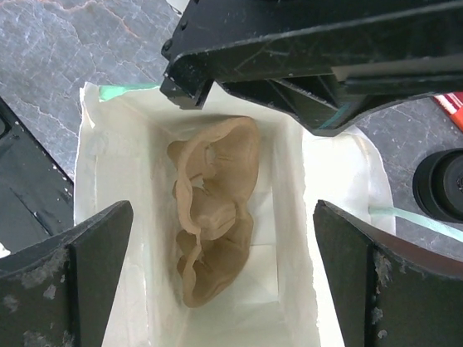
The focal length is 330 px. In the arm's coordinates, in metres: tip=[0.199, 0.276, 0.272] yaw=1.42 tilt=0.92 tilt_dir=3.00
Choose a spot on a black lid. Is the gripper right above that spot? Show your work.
Black lid: pixel (454, 180)
Spot straight below the gripper: (226, 192)
Offset right in the image ≈ 0.260 m
Offset up in the image ≈ 0.011 m
Image right, in the arm's axes = (cos(yaw), sin(yaw)) = (cos(1.42), sin(1.42)) = (0.150, 0.989)
Image up, in the arm's axes = (-sin(yaw), cos(yaw)) = (-0.989, 0.150)
Move = offset right × image right + offset up × image up = 0.260 × (0.150, 0.989) + 0.011 × (-0.989, 0.150) = (0.028, 0.259) m
Target = tip + move = (0.199, 0.276) + (0.028, 0.259) = (0.227, 0.535) m
Distance to move = √(0.028² + 0.259²) = 0.261 m
Lined up (within 0.02 m)? 0.261 ≥ 0.02, so no
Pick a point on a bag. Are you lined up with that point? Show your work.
Bag: pixel (212, 332)
Spot straight below the gripper: (226, 192)
Offset right in the image ≈ -0.014 m
Offset up in the image ≈ -0.151 m
Image right, in the arm's axes = (cos(yaw), sin(yaw)) = (cos(1.42), sin(1.42)) = (0.150, 0.989)
Image up, in the arm's axes = (-sin(yaw), cos(yaw)) = (-0.989, 0.150)
Move = offset right × image right + offset up × image up = -0.014 × (0.150, 0.989) + (-0.151) × (-0.989, 0.150) = (0.147, -0.036) m
Target = tip + move = (0.199, 0.276) + (0.147, -0.036) = (0.346, 0.240) m
Distance to move = √(0.147² + (-0.036)²) = 0.151 m
Lined up (within 0.02 m)? 0.151 ≥ 0.02, so no
